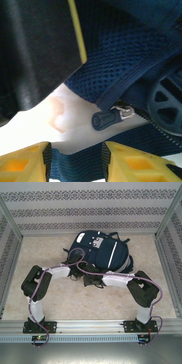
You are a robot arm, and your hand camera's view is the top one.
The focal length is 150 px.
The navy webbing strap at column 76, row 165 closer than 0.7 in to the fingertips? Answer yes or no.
No
